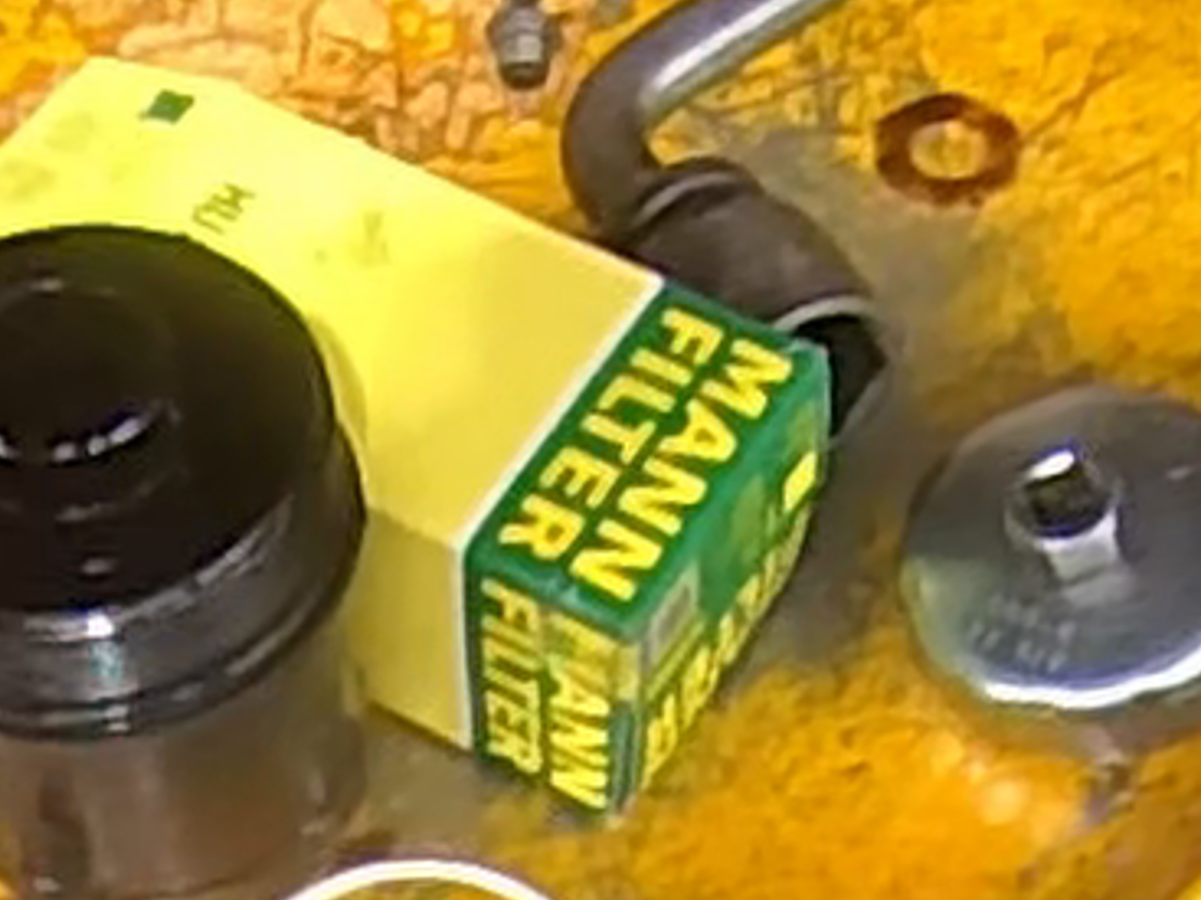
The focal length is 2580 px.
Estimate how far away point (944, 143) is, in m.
0.629
